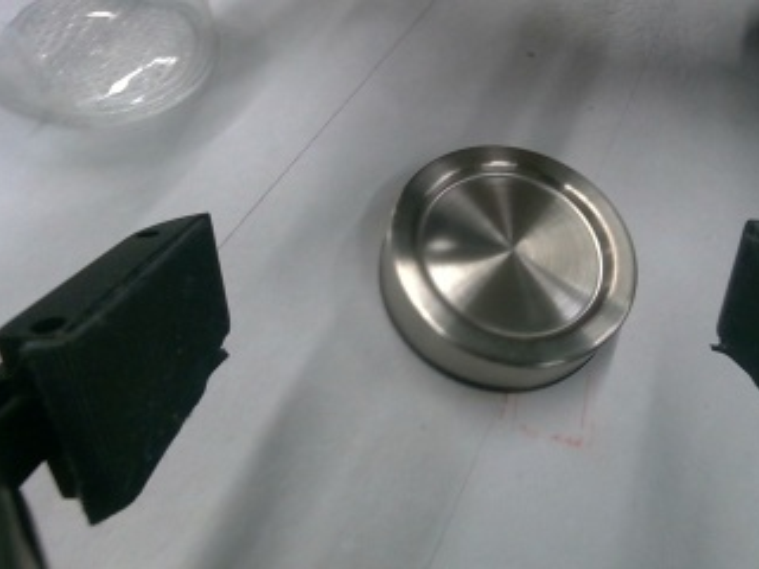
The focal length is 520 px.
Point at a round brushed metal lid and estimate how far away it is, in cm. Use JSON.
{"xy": [508, 259], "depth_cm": 14.5}
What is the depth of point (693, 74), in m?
0.225
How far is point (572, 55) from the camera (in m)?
0.217
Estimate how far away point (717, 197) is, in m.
0.194
